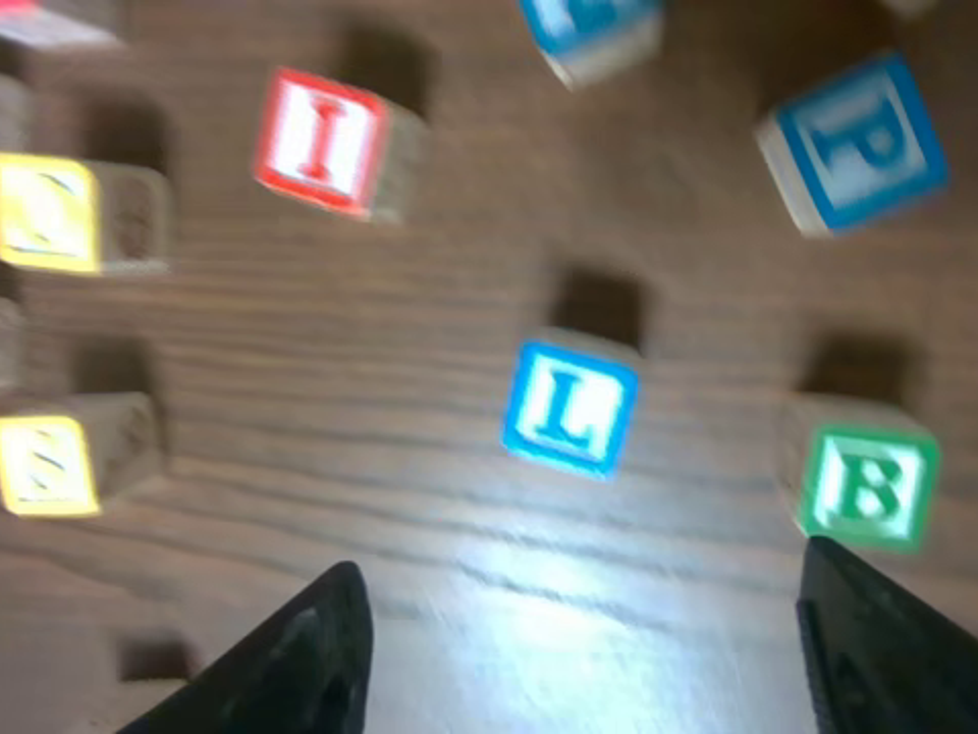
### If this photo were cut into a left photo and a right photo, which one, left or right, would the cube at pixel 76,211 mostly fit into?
left

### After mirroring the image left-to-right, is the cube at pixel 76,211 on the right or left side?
right

